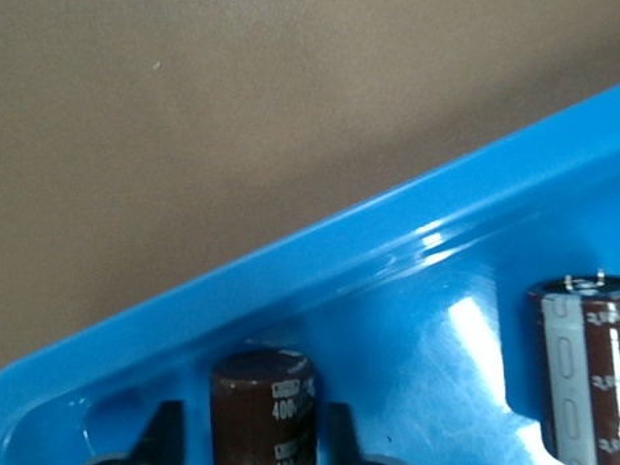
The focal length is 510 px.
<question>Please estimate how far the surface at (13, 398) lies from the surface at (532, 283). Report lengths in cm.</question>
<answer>14.5 centimeters</answer>
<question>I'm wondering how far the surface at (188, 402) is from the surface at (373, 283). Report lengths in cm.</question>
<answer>6.8 centimeters</answer>
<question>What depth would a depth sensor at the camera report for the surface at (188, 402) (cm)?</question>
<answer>15.5 centimeters</answer>
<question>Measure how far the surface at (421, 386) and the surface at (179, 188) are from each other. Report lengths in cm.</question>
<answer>9.5 centimeters</answer>
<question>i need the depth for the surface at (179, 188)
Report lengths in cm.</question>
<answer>15.5 centimeters</answer>
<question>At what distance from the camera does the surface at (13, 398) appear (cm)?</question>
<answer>12.6 centimeters</answer>
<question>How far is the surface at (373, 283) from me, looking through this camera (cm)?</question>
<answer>15.2 centimeters</answer>
